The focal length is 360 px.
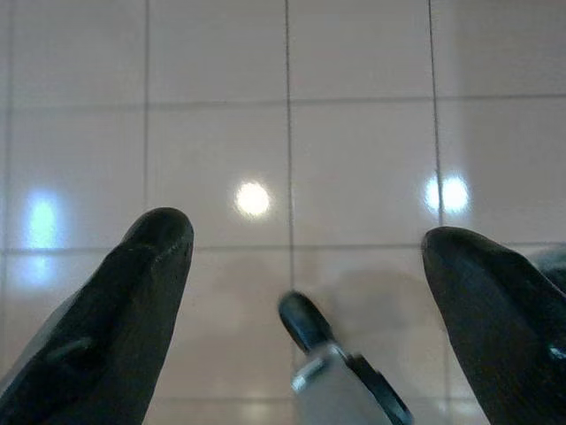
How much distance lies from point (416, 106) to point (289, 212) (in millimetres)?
305

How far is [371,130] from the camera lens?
0.662m

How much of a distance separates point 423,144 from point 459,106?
9.6cm

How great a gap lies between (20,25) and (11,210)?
365 mm

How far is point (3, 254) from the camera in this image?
2.322ft

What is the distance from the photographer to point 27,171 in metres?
0.704

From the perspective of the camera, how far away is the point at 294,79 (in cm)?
67.0

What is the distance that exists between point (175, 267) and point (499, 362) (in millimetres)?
72

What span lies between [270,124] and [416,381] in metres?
0.549

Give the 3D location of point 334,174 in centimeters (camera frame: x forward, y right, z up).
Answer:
(66.4, 9.3, 6.8)

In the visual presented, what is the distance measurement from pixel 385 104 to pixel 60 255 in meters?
0.691

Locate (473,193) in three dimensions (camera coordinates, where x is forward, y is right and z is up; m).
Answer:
(0.651, 0.346, 0.033)

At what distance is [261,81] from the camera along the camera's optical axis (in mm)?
673

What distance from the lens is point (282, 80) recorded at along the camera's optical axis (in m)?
0.671

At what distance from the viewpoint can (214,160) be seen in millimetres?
676

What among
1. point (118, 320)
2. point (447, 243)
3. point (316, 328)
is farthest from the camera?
point (316, 328)

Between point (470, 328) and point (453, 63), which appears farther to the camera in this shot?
point (453, 63)

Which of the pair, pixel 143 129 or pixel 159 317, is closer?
pixel 159 317

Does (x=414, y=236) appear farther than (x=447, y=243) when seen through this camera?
Yes

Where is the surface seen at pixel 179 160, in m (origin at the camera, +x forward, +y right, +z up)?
(0.681, -0.198, 0.097)

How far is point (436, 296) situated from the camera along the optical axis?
3.79 inches

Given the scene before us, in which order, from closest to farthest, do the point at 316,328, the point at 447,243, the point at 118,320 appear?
the point at 118,320, the point at 447,243, the point at 316,328

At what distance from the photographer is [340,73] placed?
0.666 meters
